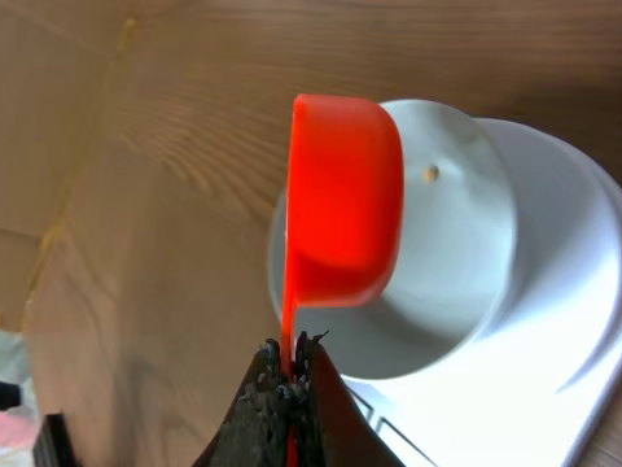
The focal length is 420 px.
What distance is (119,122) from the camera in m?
0.672

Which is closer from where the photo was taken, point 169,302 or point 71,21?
point 169,302

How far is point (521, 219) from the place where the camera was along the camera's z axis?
0.180 metres

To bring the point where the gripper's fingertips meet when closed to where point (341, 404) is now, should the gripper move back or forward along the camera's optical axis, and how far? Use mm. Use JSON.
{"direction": "back", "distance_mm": 27}

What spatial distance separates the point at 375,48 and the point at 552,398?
0.835ft

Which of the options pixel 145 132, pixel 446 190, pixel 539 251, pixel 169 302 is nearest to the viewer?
pixel 539 251

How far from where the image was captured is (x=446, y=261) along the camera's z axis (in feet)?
0.636

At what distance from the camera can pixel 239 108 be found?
1.410 feet

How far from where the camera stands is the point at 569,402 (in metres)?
0.170

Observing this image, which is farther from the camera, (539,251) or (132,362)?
(132,362)

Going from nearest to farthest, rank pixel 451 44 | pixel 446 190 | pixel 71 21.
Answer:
pixel 446 190
pixel 451 44
pixel 71 21

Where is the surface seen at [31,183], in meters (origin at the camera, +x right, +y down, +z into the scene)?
(-0.526, -0.094, 0.748)

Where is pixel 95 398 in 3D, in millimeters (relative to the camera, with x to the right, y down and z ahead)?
(-268, 205, 501)

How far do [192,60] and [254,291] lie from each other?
0.350 metres

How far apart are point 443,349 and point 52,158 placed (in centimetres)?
82.3

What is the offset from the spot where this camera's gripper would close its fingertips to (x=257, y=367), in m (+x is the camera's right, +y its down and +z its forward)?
(-0.004, -0.006, -0.006)

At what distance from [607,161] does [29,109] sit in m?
0.835

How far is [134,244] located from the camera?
52.5 centimetres

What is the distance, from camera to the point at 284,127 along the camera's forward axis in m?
0.368

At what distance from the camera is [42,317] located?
2.377 feet

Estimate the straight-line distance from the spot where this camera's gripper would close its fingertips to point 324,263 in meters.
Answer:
0.029

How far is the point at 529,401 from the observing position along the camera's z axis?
175 millimetres

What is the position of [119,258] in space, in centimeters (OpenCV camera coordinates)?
(-25.7, 3.4, 54.7)

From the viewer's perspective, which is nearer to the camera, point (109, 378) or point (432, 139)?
point (432, 139)

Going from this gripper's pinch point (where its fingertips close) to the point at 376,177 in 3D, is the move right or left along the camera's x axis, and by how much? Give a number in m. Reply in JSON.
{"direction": "right", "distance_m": 0.023}

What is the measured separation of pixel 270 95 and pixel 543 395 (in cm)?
32.5

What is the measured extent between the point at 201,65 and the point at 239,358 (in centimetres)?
36.6
